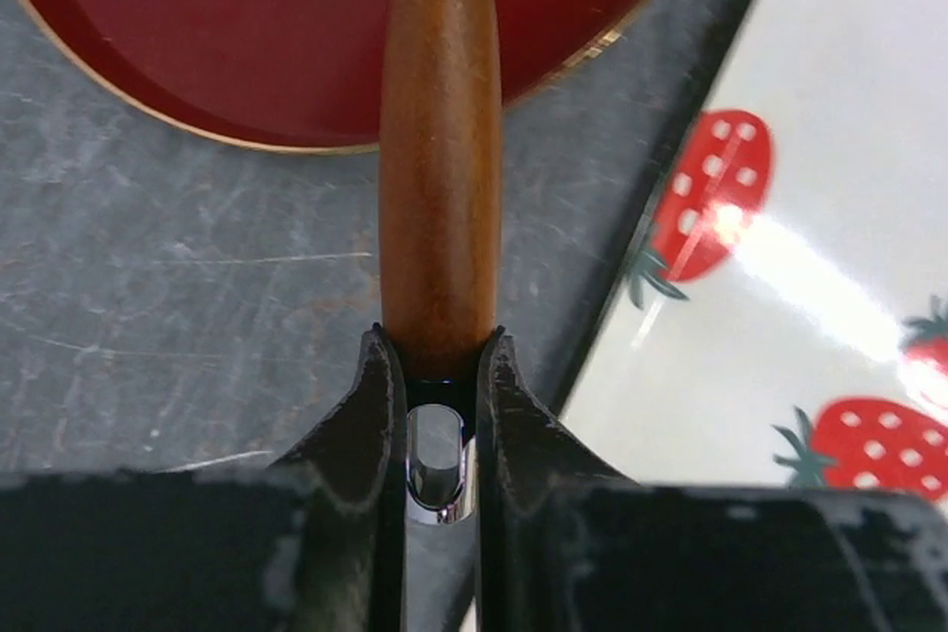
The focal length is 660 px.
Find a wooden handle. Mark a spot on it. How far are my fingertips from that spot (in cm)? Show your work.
Where the fingertips would meet: at (448, 351), depth ≈ 14.9 cm
Wooden handle: at (439, 116), depth ≈ 12.4 cm
Forward = object depth - fingertip depth = 12.4 - 14.9 = -2.5 cm
Right of the fingertips ≈ -0.1 cm
Down from the fingertips ≈ -4.7 cm
Total distance = √(forward² + right² + down²) = √((-2.5)² + (-0.1)² + (-4.7)²) = 5.3 cm
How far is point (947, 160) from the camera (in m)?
0.23
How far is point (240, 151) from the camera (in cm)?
26.7
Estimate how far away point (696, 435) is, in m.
0.24
